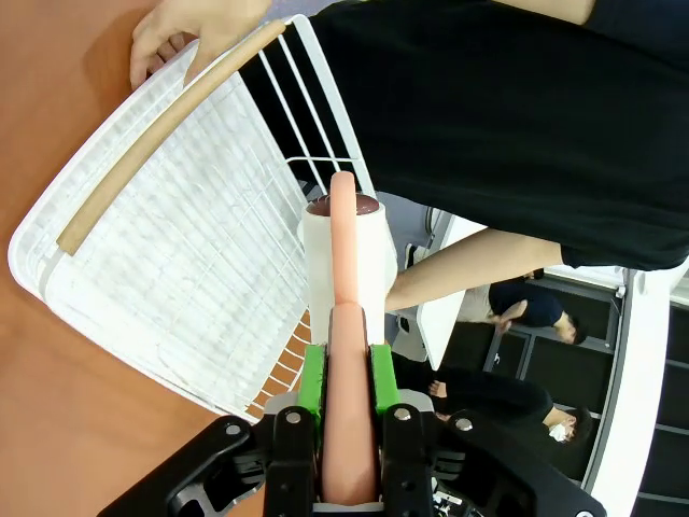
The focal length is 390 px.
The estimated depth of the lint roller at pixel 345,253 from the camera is seventeen centimetres.
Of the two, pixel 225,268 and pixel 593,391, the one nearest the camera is pixel 225,268.
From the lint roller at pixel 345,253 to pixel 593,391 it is five hundred six centimetres.
